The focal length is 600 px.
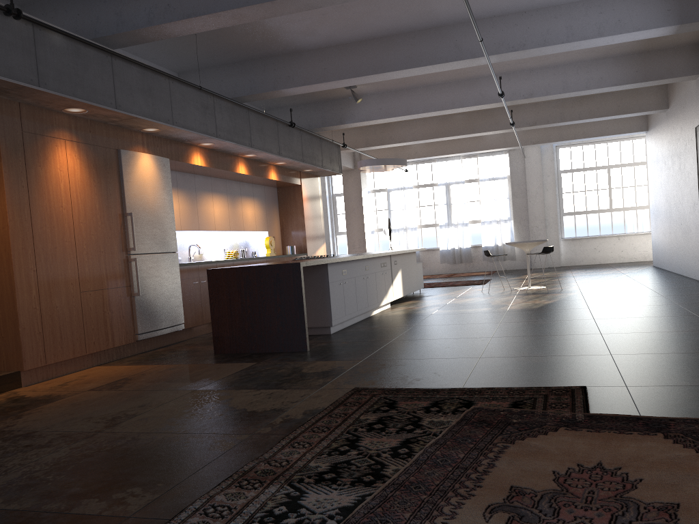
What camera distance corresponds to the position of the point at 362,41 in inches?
334

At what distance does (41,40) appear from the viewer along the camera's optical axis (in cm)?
550

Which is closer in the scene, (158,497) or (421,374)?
(158,497)

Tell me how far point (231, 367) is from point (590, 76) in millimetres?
8036

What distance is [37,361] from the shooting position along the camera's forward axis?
5830 millimetres

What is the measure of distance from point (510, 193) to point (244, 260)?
1163 centimetres

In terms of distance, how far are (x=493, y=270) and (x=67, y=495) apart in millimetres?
17429

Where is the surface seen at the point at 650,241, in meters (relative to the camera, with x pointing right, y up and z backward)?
(8.29, 1.03, -18.24)

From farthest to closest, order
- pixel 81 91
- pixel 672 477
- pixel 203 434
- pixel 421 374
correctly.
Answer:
pixel 81 91 > pixel 421 374 > pixel 203 434 > pixel 672 477

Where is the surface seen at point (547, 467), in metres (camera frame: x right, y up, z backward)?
(0.77, -0.85, -2.68)

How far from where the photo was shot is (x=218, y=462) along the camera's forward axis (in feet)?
10.4

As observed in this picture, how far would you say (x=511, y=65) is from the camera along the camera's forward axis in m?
10.3

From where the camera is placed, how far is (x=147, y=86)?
22.7 ft

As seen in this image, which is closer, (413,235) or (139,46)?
(139,46)

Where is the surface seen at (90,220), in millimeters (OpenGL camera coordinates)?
(-3113, 596, -6607)

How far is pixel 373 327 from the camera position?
26.2ft

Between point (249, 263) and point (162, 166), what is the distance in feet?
8.48

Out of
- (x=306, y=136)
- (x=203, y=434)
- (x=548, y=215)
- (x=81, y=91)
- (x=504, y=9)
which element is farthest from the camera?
(x=548, y=215)

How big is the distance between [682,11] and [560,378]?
17.9 feet

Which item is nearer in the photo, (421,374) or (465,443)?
(465,443)

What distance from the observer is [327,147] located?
492 inches

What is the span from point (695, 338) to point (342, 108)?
8.06 m

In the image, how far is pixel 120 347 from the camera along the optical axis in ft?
23.0
